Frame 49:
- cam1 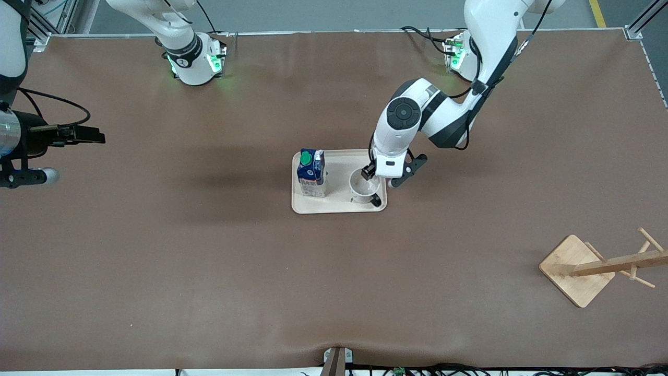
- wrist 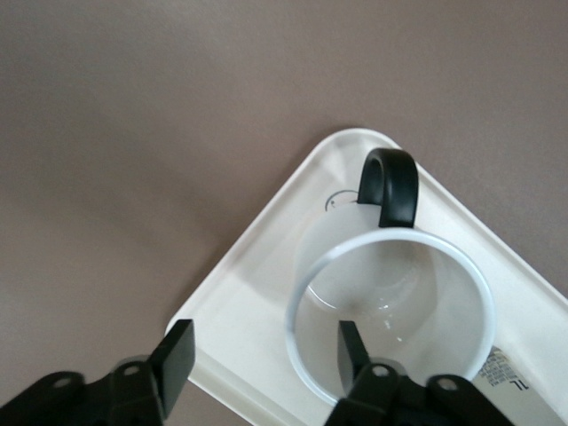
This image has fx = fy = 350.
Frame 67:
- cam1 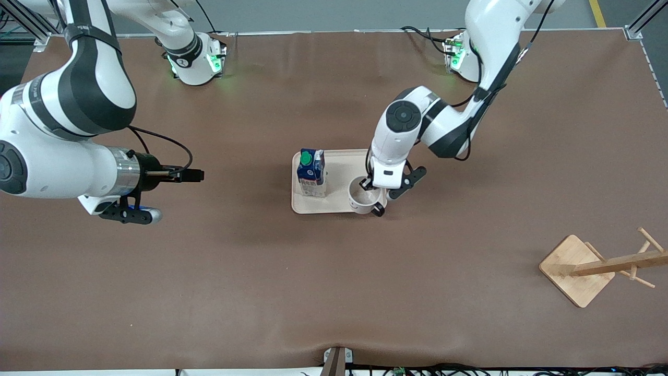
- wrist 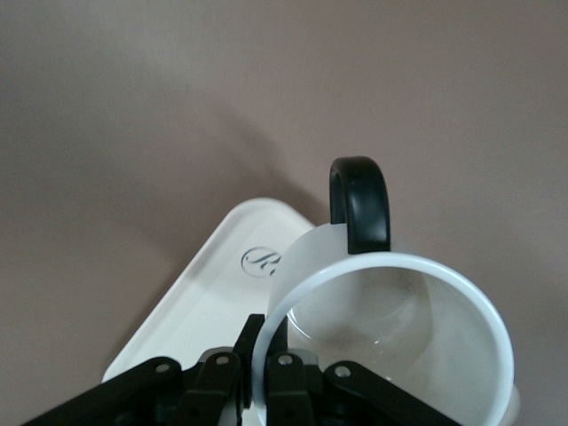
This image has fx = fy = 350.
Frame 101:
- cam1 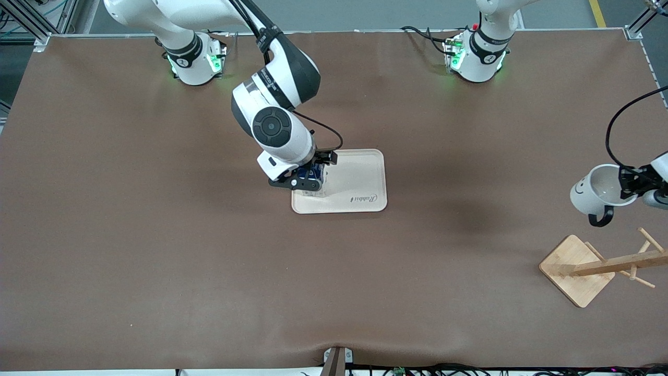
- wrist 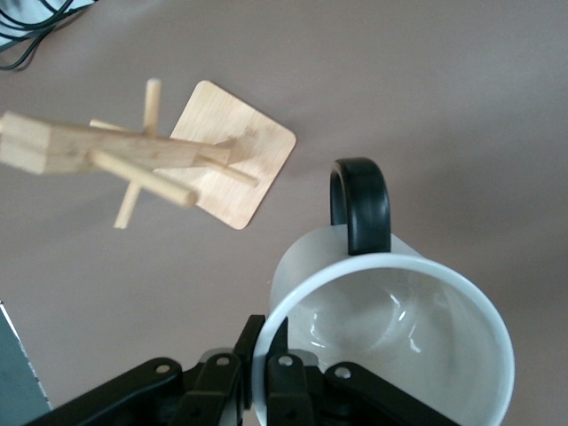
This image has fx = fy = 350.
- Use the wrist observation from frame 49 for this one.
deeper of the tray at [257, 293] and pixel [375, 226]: The tray at [257, 293]
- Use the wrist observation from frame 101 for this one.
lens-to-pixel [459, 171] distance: 18 inches
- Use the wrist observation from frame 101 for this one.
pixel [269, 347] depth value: 5 inches
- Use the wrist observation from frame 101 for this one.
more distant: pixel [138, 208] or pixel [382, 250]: Pixel [138, 208]
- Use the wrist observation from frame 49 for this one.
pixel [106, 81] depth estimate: 8 inches
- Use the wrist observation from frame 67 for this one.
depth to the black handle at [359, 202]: 5 inches
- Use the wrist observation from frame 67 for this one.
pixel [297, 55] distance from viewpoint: 10 inches
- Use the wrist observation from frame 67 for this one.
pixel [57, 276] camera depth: 10 inches
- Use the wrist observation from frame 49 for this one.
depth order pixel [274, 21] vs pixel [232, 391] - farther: Pixel [232, 391]
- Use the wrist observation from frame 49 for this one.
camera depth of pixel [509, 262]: 9 inches
